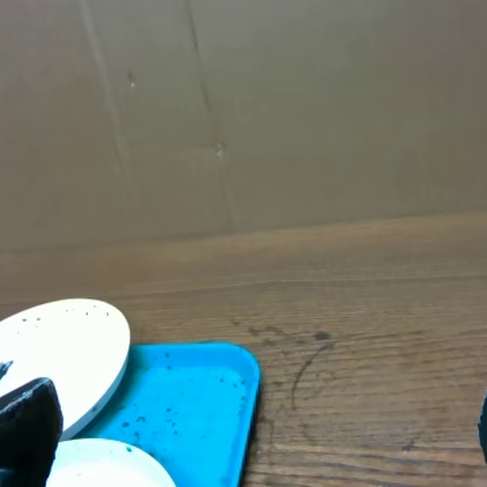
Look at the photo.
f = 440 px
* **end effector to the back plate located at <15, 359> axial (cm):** 26.0
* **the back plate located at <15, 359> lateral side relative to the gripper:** left
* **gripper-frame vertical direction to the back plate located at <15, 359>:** down
